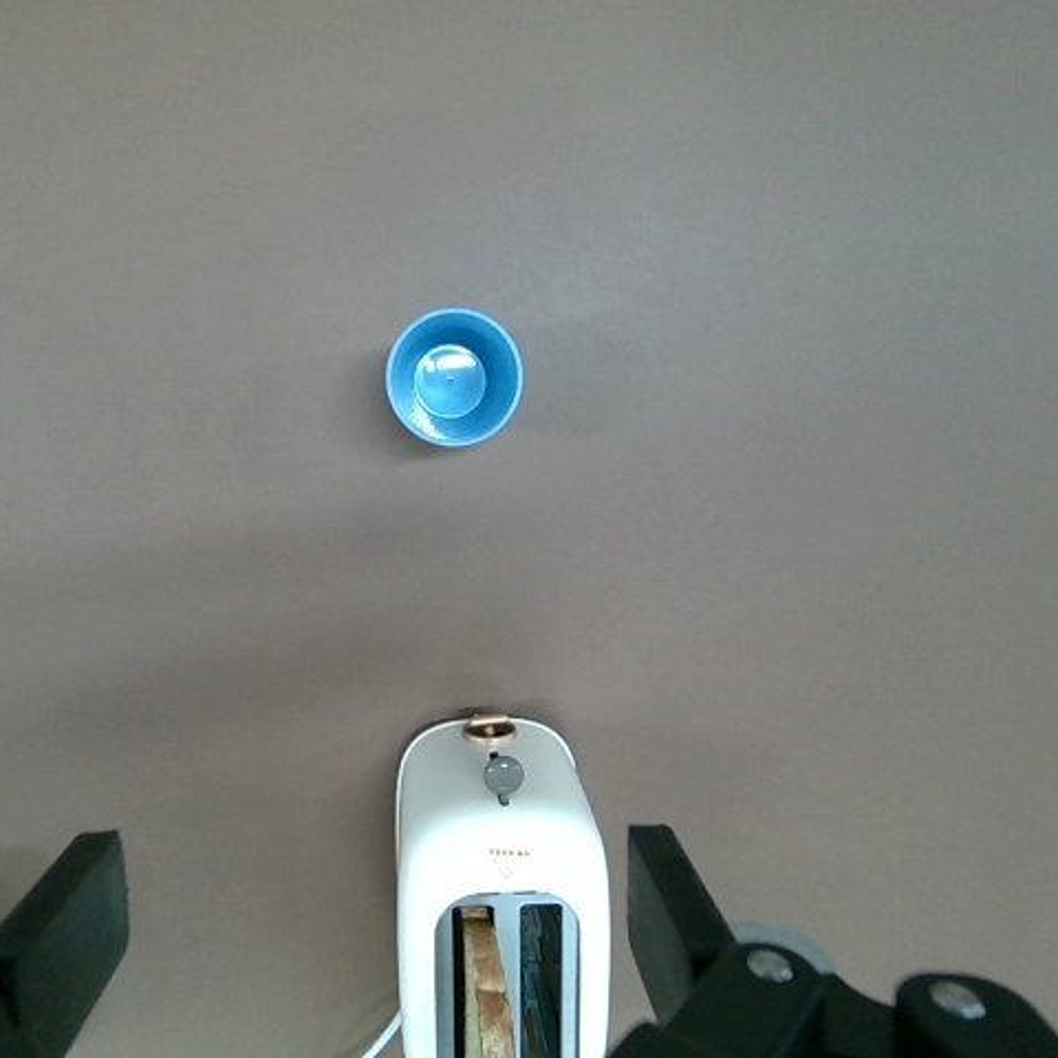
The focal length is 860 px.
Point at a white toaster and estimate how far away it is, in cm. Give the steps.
Position in the image: (499, 836)
Edge pixels: (397, 886), (607, 886)
Size in pixels = 607 − 397 = 210 px
Physical size ≈ 12.8 cm
Distance from the camera = focal length × physical size / size in pixels = 860 × 12.8 / 210 = 52.4 cm
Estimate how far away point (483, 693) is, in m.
0.660
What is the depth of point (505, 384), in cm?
56.5
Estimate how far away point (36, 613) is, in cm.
65.1
